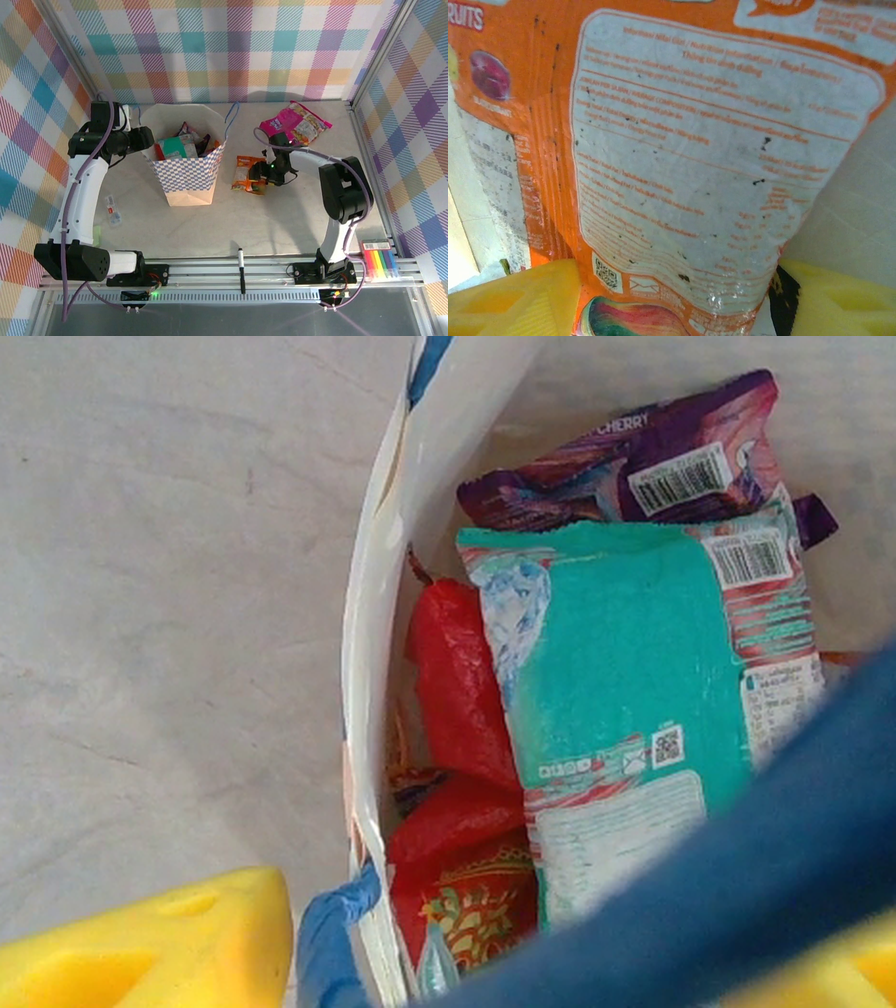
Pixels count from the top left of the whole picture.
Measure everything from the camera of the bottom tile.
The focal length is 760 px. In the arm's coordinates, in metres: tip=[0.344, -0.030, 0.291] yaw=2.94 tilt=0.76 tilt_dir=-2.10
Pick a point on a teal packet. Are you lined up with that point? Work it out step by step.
Teal packet: at (630, 678)
Spot straight below the gripper: (327, 844)
Error right in the picture ≈ 0.075 m
Error up in the picture ≈ 0.051 m
Picture right, in the arm's axes = (cos(yaw), sin(yaw)) = (cos(2.94), sin(2.94)) = (-0.980, 0.200)
Picture up, in the arm's axes = (-sin(yaw), cos(yaw)) = (-0.200, -0.980)
Move = error right × picture right + error up × picture up = 0.075 × (-0.980, 0.200) + 0.051 × (-0.200, -0.980) = (-0.084, -0.035) m
Goal = tip + move = (0.344, -0.030) + (-0.084, -0.035) = (0.260, -0.065) m
Distance to move = √((-0.084)² + (-0.035)²) = 0.091 m
Lined up (within 0.02 m)? 0.091 ≥ 0.02, so no
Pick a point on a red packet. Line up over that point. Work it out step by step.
Red packet: at (457, 717)
Spot straight below the gripper: (327, 844)
Error right in the picture ≈ 0.028 m
Error up in the picture ≈ 0.041 m
Picture right, in the arm's axes = (cos(yaw), sin(yaw)) = (cos(2.94), sin(2.94)) = (-0.980, 0.200)
Picture up, in the arm's axes = (-sin(yaw), cos(yaw)) = (-0.200, -0.980)
Move = error right × picture right + error up × picture up = 0.028 × (-0.980, 0.200) + 0.041 × (-0.200, -0.980) = (-0.036, -0.035) m
Goal = tip + move = (0.344, -0.030) + (-0.036, -0.035) = (0.308, -0.065) m
Distance to move = √((-0.036)² + (-0.035)²) = 0.050 m
Lined up to begin with (within 0.02 m)? 0.050 ≥ 0.02, so no
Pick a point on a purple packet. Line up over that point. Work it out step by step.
Purple packet: at (649, 467)
Spot straight below the gripper: (327, 844)
Error right in the picture ≈ 0.100 m
Error up in the picture ≈ 0.136 m
Picture right, in the arm's axes = (cos(yaw), sin(yaw)) = (cos(2.94), sin(2.94)) = (-0.980, 0.200)
Picture up, in the arm's axes = (-sin(yaw), cos(yaw)) = (-0.200, -0.980)
Move = error right × picture right + error up × picture up = 0.100 × (-0.980, 0.200) + 0.136 × (-0.200, -0.980) = (-0.125, -0.113) m
Goal = tip + move = (0.344, -0.030) + (-0.125, -0.113) = (0.219, -0.143) m
Distance to move = √((-0.125)² + (-0.113)²) = 0.169 m
Lined up to begin with (within 0.02 m)? 0.169 ≥ 0.02, so no
